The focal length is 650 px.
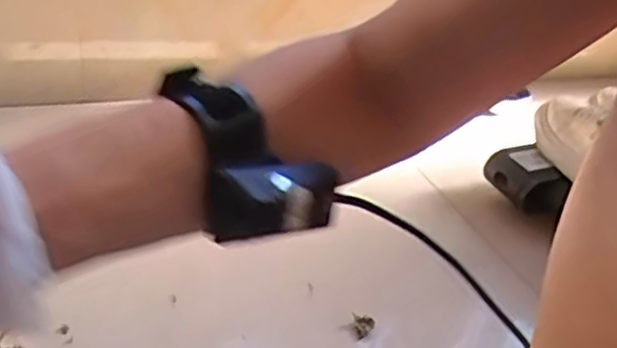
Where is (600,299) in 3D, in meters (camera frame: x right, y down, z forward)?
(0.117, 0.052, 0.277)

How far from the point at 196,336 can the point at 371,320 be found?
0.709 feet

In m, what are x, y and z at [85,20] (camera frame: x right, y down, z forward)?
(-0.436, -0.296, 1.258)

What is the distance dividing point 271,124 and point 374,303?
508 mm

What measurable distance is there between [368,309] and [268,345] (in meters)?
0.132

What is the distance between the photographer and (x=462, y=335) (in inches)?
30.15

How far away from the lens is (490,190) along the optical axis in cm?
104.4

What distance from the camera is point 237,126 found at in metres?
0.310

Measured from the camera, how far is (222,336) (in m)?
0.704

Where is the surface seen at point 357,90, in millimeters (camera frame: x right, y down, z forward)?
(24, -42, 351)

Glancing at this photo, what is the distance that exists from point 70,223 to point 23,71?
118.3 cm

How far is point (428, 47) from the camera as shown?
346 mm

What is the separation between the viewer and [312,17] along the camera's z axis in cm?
126.3

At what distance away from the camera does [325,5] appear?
4.159ft

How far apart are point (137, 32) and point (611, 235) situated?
1.238 m

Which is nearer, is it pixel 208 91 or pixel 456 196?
pixel 208 91

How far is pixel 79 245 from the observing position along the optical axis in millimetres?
260

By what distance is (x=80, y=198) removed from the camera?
0.825ft

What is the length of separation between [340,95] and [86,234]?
6.07 inches
